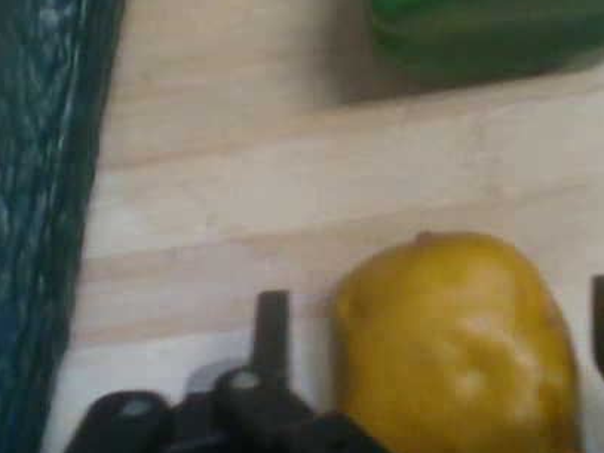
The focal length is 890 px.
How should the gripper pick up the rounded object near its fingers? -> Center the fingers on either side of it and close gently so its smooth, curved surface isn't bruised and doesn't slip.
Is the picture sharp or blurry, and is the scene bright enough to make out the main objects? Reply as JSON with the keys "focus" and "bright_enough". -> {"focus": "blurry", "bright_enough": true}
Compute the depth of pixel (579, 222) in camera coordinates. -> 23.3 cm
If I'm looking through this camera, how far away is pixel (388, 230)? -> 24.0 cm
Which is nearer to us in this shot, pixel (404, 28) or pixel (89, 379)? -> Pixel (404, 28)
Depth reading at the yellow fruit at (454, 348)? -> 18.0 cm
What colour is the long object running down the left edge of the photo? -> It is dark green.
